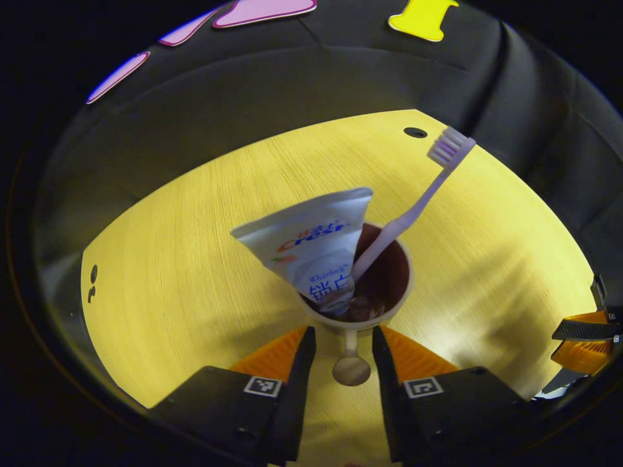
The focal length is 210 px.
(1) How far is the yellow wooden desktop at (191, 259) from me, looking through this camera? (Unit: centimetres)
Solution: 27
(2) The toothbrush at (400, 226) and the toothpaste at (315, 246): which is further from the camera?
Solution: toothbrush
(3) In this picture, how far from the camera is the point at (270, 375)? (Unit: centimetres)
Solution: 8
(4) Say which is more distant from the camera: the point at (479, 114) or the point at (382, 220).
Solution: point at (479, 114)
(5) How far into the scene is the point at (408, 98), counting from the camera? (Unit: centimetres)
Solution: 39
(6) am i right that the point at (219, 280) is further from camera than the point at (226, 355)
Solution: Yes.
